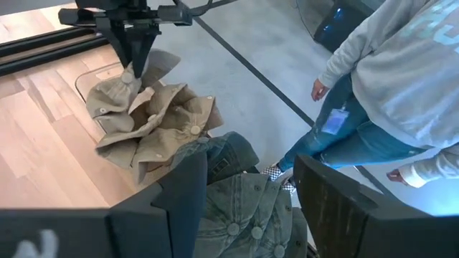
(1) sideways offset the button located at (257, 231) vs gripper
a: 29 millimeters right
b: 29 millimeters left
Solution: a: 29 millimeters right
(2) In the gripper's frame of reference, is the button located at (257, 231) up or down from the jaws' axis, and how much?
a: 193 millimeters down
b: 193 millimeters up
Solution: a: 193 millimeters down
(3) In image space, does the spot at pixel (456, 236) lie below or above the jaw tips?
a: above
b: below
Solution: b: below
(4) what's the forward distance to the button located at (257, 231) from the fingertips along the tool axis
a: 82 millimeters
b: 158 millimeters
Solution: b: 158 millimeters
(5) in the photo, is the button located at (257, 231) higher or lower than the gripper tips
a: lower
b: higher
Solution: a: lower
